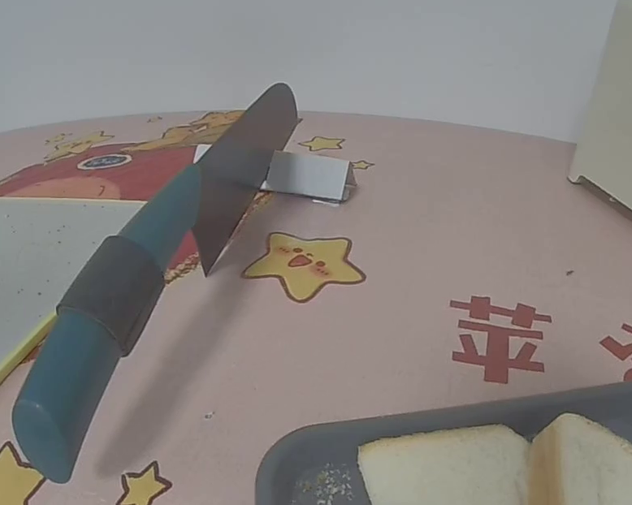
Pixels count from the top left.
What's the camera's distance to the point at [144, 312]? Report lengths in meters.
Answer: 0.143
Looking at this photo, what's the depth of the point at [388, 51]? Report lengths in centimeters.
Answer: 45.1
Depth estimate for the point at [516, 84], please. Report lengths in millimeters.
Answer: 415
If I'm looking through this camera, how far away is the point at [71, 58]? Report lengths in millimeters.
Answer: 590
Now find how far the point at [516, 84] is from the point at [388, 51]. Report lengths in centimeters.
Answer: 14.0
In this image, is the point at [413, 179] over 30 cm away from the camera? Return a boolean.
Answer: true
